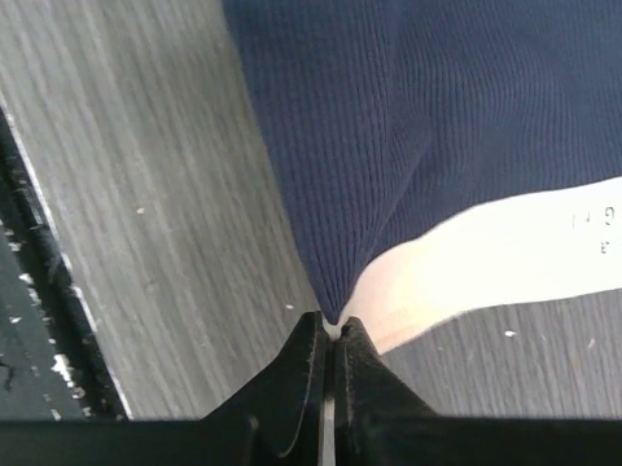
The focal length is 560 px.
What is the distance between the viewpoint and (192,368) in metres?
0.174

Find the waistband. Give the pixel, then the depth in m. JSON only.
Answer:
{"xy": [600, 228], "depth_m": 0.184}

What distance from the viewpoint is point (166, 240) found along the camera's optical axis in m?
0.168

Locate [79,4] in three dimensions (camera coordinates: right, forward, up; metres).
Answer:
(-0.061, 0.155, 0.061)

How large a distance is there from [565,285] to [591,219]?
0.024m

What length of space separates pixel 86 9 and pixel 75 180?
0.151 ft

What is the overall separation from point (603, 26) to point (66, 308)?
186 mm

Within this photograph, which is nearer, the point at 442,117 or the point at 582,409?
the point at 442,117

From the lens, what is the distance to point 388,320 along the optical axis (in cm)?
17.6

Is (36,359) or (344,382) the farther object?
(36,359)

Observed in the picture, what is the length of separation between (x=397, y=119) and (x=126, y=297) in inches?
3.72

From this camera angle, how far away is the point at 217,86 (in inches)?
6.43

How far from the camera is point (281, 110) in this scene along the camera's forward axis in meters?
0.152

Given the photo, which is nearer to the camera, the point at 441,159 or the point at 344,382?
the point at 344,382

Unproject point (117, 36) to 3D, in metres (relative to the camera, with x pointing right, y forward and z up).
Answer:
(-0.052, 0.158, 0.053)

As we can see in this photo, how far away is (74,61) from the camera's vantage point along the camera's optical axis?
157mm

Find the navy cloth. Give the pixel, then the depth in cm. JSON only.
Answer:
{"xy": [522, 73], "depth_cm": 16.9}

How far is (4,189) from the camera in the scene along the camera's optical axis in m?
0.160

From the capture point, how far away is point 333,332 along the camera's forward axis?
0.130 m
